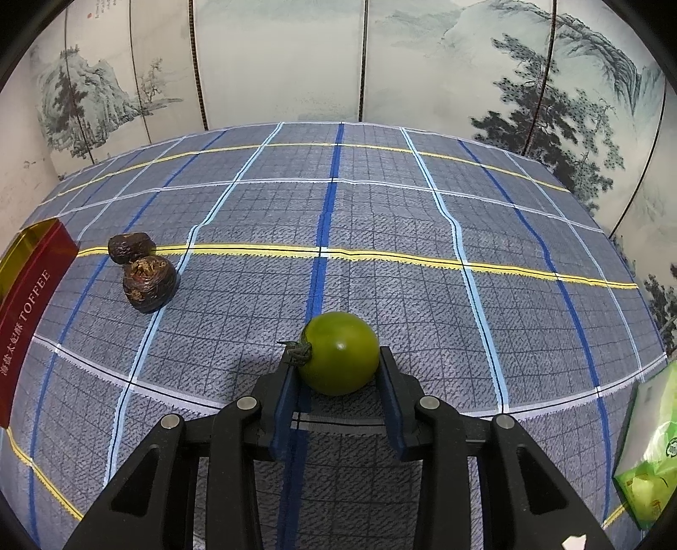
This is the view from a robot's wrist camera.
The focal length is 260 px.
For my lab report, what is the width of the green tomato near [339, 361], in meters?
~0.032 m.

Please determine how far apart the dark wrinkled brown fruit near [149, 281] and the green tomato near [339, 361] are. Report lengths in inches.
~5.0 in.

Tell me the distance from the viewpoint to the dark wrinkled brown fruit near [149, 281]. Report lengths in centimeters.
~13.1 cm.

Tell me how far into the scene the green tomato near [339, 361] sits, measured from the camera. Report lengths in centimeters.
~9.7 cm.

